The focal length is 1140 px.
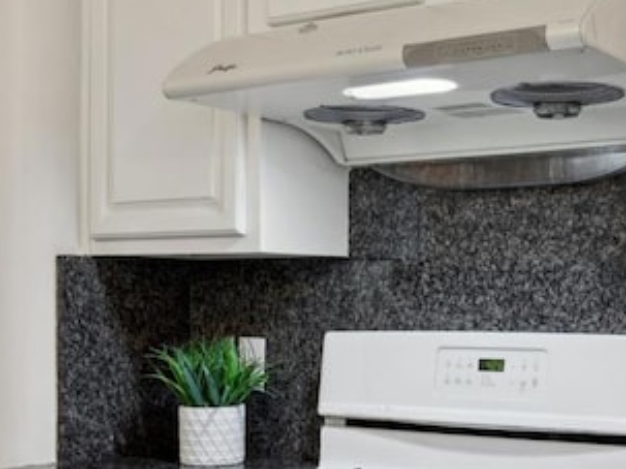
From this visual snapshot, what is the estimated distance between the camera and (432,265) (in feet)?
7.55

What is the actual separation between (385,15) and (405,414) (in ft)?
2.48

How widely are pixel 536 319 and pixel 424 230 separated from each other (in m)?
0.31

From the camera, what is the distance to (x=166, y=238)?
90.8 inches

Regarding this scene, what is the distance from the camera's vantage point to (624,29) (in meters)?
1.60

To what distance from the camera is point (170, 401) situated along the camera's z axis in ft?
8.72

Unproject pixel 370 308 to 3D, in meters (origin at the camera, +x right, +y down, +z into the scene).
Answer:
(0.12, 0.16, 2.39)

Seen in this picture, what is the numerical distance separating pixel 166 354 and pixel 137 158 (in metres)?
0.50

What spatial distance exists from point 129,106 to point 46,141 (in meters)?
0.20

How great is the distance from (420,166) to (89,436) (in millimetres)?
896

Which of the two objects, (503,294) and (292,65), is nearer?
(292,65)

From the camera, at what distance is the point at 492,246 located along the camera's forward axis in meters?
2.22

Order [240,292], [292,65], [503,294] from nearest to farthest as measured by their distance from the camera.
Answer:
[292,65], [503,294], [240,292]

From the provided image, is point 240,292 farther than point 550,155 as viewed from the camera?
Yes

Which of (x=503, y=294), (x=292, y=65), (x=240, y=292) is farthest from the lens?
(x=240, y=292)

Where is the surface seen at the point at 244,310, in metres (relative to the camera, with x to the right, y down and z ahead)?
(-0.15, 0.17, 2.61)

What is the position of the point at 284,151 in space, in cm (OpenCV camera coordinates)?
(-5, -16, 223)

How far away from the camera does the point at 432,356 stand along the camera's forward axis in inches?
84.6

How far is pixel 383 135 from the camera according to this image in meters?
2.28

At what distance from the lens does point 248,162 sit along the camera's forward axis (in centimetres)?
218

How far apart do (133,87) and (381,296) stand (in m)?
0.65

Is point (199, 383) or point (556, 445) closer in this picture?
point (556, 445)

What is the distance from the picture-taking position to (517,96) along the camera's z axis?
190 centimetres
